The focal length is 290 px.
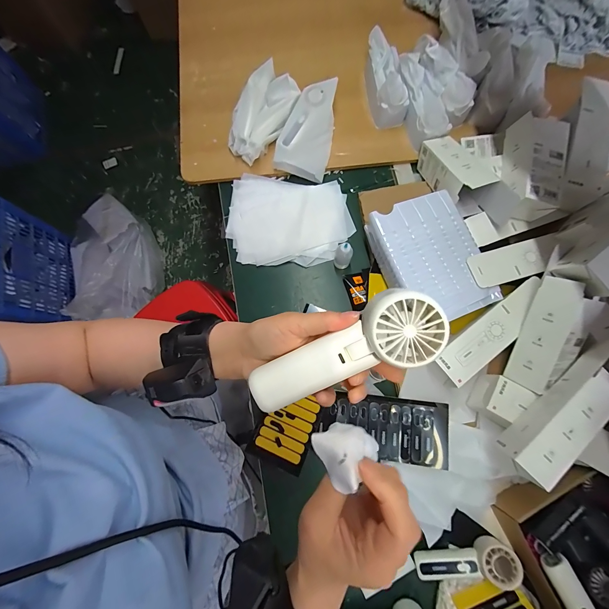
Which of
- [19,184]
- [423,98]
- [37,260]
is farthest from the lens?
[19,184]

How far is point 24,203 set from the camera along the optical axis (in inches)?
53.60

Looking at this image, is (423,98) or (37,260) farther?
(37,260)

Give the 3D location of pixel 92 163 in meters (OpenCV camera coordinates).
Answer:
(-1.066, -0.707, 1.456)

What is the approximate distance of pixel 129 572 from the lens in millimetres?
200

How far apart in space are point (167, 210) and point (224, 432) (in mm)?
1272

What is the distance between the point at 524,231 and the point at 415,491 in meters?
0.526

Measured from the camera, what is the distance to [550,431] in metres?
0.415

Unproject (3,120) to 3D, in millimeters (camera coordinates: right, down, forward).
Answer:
(-1251, -765, 1206)

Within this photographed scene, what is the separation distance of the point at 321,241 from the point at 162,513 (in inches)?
20.38

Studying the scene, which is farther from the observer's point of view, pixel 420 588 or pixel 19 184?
pixel 19 184

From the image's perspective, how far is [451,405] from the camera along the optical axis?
53.2 centimetres

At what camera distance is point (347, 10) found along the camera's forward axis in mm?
724

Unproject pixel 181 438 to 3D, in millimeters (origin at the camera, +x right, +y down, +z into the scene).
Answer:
(-168, 183, 396)

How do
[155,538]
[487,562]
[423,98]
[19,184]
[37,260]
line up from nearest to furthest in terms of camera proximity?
[155,538] → [487,562] → [423,98] → [37,260] → [19,184]

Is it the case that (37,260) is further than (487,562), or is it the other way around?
(37,260)

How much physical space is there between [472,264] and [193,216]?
1280mm

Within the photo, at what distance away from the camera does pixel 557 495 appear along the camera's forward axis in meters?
0.474

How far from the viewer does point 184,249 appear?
4.546ft

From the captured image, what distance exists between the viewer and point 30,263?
1115mm

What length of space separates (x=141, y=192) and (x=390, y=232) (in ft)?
4.513

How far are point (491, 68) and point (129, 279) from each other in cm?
134.0

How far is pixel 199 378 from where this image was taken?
23.7 centimetres
